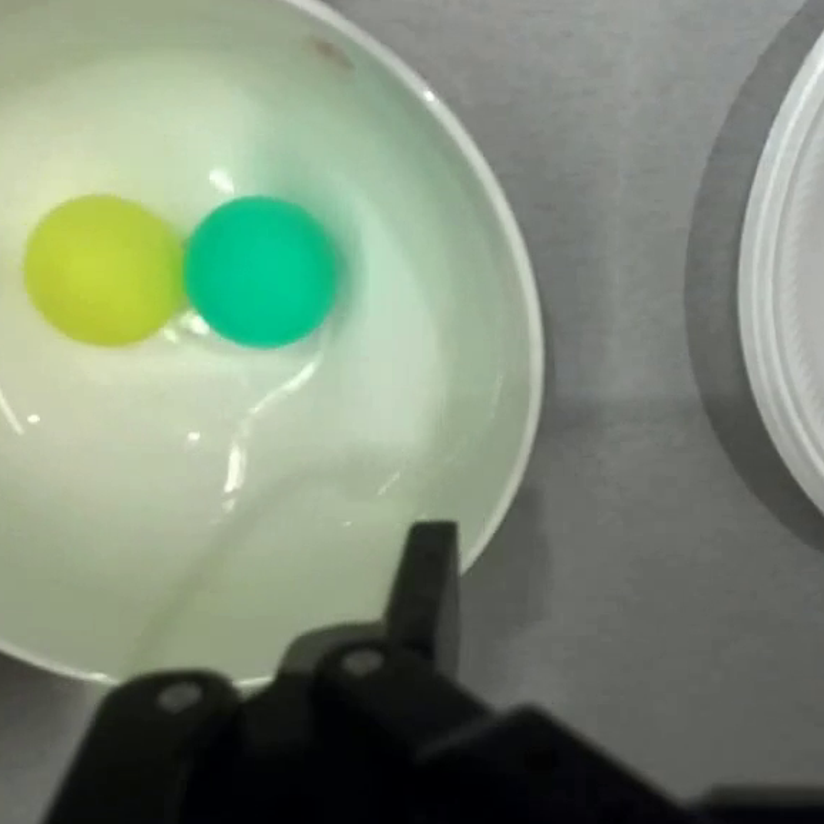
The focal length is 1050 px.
In the frame, which way do you look from the white bowl near (146,502) to find the yellow ball near (101,264): down or up?
up
From the green ball near (260,245), in which camera directions and by how much does the white bowl near (146,502) lie? Left/right, up/down, forward/back please. Measure in centimetres.
left: 4.3 / down: 6.8 / forward: 3.7
Is the green ball near (260,245) over 2cm across? Answer yes or no.
yes
In the camera view, which way is the green ball near (260,245) from the yellow ball near (101,264): left or right?
right
